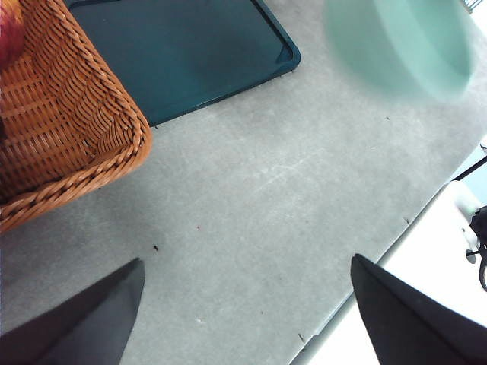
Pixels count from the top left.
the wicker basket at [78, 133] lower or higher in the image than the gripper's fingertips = higher
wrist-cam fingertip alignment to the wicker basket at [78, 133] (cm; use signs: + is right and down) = -14.9, -0.6
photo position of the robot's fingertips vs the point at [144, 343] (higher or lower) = higher
